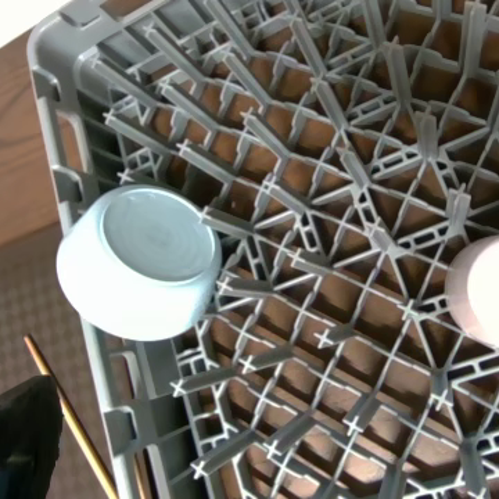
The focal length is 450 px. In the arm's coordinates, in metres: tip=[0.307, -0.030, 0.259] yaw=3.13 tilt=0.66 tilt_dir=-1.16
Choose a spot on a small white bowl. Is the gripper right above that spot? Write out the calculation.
Small white bowl: pixel (140, 251)
Spot straight below the gripper: (401, 347)
Gap right in the picture ≈ -0.157 m
Gap up in the picture ≈ 0.064 m
Picture right, in the arm's axes = (cos(yaw), sin(yaw)) = (cos(3.13), sin(3.13)) = (-1.000, 0.012)
Picture up, in the arm's axes = (-sin(yaw), cos(yaw)) = (-0.012, -1.000)
Move = gap right · picture right + gap up · picture up = -0.157 · (-1.000, 0.012) + 0.064 · (-0.012, -1.000) = (0.156, -0.066) m
Goal = tip + move = (0.307, -0.030) + (0.156, -0.066) = (0.463, -0.096) m
Distance to move = √(0.156² + (-0.066)²) = 0.169 m
Lined up (within 0.02 m)? 0.169 ≥ 0.02, so no
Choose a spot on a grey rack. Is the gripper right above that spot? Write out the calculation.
Grey rack: pixel (372, 140)
Spot straight below the gripper: (401, 347)
Gap right in the picture ≈ -0.018 m
Gap up in the picture ≈ 0.165 m
Picture right, in the arm's axes = (cos(yaw), sin(yaw)) = (cos(3.13), sin(3.13)) = (-1.000, 0.012)
Picture up, in the arm's axes = (-sin(yaw), cos(yaw)) = (-0.012, -1.000)
Move = gap right · picture right + gap up · picture up = -0.018 · (-1.000, 0.012) + 0.165 · (-0.012, -1.000) = (0.016, -0.165) m
Goal = tip + move = (0.307, -0.030) + (0.016, -0.165) = (0.323, -0.195) m
Distance to move = √(0.016² + (-0.165)²) = 0.166 m
Lined up (within 0.02 m)? 0.166 ≥ 0.02, so no
